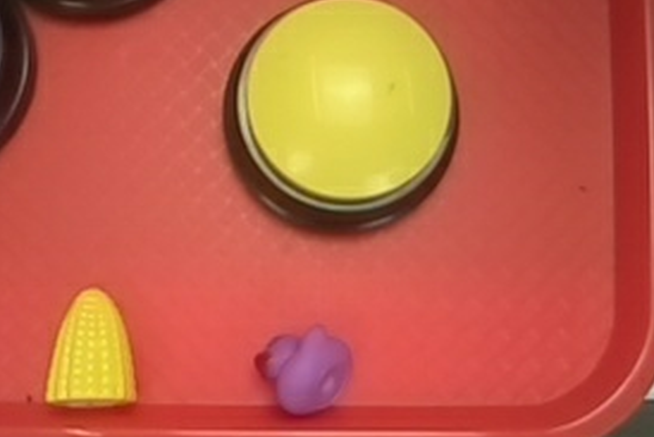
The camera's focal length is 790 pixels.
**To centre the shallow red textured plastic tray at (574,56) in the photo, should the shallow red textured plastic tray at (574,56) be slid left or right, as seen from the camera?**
left

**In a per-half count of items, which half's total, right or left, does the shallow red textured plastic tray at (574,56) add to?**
right

